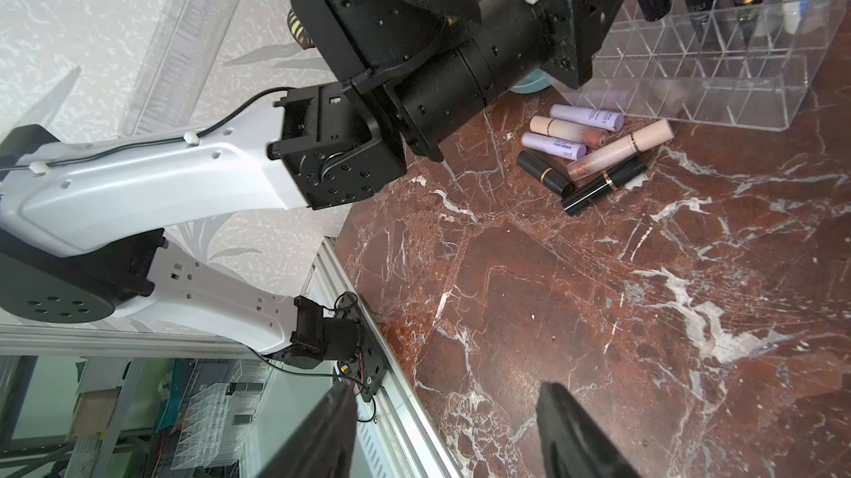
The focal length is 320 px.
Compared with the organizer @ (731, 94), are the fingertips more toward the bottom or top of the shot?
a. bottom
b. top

a. bottom

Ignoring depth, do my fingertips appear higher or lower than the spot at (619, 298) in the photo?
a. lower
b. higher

a. lower

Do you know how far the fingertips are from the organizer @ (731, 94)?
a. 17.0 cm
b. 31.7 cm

b. 31.7 cm

